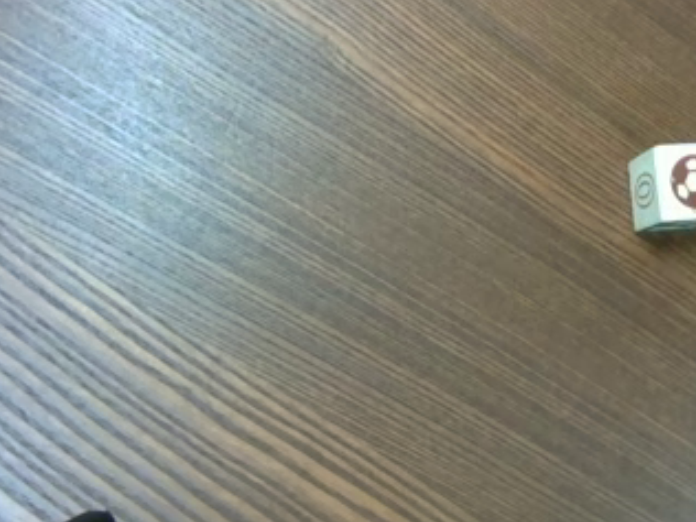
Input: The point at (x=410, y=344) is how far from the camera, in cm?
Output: That's 28.4 centimeters.
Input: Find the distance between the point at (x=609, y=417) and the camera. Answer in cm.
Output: About 28.0 centimeters.
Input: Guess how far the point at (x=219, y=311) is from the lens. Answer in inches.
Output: That's 11.3 inches.
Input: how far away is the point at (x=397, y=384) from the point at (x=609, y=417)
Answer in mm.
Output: Close to 89 millimeters.
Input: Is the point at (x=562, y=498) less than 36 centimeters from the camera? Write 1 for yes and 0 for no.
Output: 1
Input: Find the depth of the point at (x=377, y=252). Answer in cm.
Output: That's 28.9 centimeters.
